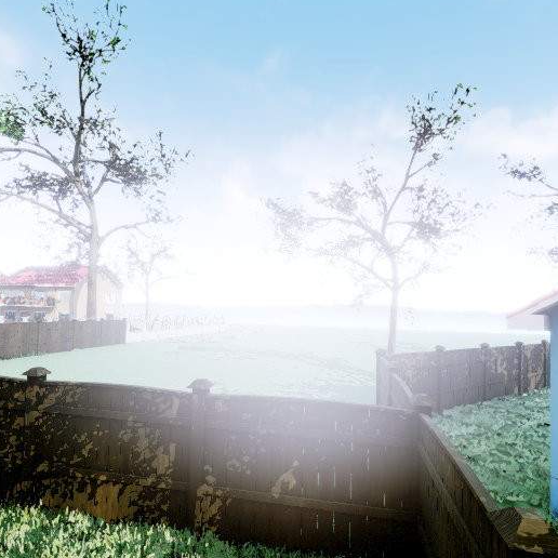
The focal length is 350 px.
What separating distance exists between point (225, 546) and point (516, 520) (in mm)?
4604

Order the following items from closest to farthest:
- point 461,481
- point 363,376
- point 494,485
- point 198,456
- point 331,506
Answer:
point 461,481 → point 331,506 → point 198,456 → point 494,485 → point 363,376

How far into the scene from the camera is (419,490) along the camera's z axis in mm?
4618

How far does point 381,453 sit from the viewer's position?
15.9 ft

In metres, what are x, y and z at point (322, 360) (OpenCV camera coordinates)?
(3.51, 6.62, 27.12)

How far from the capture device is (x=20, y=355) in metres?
23.9

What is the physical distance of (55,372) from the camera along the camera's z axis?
61.9 feet

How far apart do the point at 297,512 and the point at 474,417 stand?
32.1 ft

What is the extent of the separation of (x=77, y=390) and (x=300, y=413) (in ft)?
12.8

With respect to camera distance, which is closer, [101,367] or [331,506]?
[331,506]

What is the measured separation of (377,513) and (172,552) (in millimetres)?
3089

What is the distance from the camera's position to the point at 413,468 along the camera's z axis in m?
4.74

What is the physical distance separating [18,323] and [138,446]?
2408cm

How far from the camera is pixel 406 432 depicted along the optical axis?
15.8ft

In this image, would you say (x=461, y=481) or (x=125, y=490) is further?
(x=125, y=490)

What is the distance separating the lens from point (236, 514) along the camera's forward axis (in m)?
5.17

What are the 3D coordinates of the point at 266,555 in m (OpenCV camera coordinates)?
(-0.17, 3.93, 4.66)

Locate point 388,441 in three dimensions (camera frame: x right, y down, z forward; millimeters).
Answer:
(1581, 2358, 4811)

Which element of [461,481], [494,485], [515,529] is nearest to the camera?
[515,529]

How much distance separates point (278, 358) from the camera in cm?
2702

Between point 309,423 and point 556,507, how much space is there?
517 centimetres

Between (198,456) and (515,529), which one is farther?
(198,456)

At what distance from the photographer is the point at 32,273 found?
2100 inches
